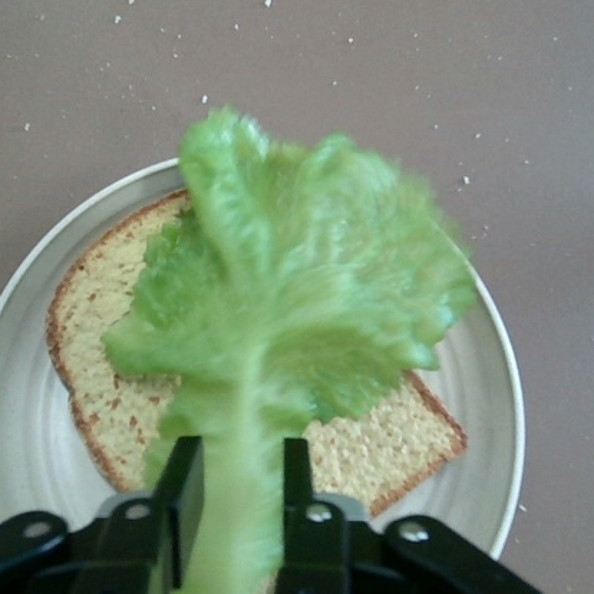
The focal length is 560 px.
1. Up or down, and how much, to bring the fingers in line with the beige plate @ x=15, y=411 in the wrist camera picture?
0.8 cm up.
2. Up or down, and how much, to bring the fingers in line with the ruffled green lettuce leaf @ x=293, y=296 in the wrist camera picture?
5.0 cm up.
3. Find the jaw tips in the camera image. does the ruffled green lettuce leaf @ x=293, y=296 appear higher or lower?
Higher.
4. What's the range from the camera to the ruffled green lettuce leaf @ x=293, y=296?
17.8 cm.
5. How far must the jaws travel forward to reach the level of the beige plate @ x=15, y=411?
3.0 cm.
